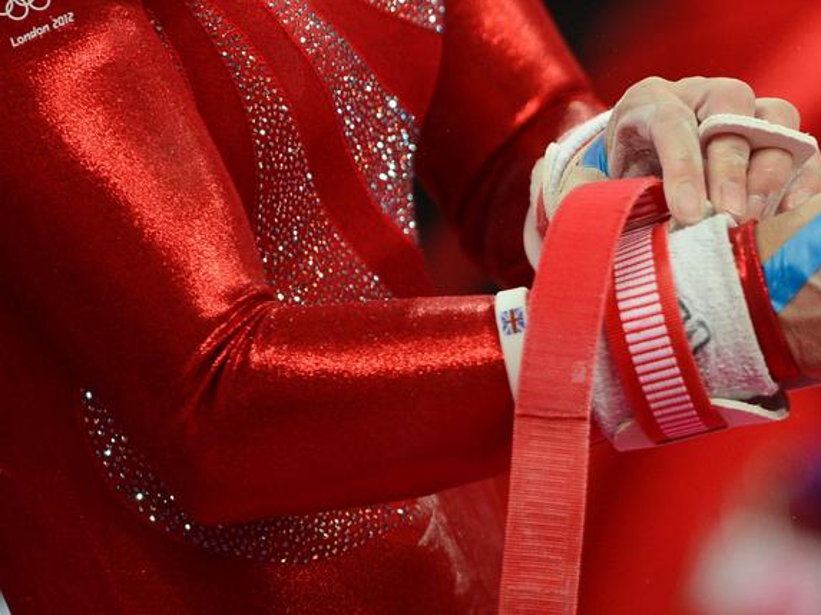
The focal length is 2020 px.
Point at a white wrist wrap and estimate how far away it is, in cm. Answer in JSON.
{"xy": [705, 336], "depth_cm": 76.8}
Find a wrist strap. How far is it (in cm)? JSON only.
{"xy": [761, 306], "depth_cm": 76.5}
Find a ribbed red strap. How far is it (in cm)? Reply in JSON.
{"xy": [560, 397], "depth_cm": 75.2}
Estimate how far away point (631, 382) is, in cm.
77.5
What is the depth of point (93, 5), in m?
0.816
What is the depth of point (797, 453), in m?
1.109
